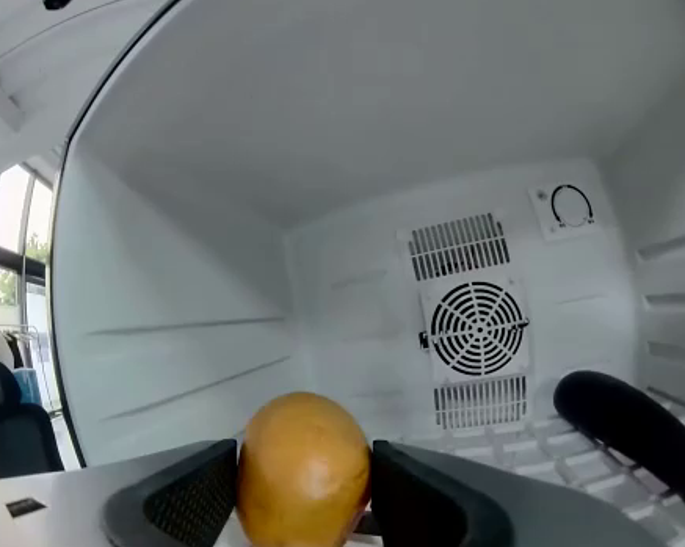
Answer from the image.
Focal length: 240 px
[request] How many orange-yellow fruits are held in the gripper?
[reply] There is one fruit held in the gripper.
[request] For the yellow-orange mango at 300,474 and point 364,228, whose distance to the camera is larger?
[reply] point 364,228
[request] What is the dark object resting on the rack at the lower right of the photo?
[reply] It is a long, smooth, black object with a rounded end, which looks like an eggplant.
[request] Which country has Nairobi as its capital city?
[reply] Nairobi is the capital of Kenya.
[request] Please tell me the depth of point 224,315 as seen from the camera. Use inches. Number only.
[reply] 6.1
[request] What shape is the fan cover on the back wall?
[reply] The fan cover is round.
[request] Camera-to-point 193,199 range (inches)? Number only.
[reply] 5.8
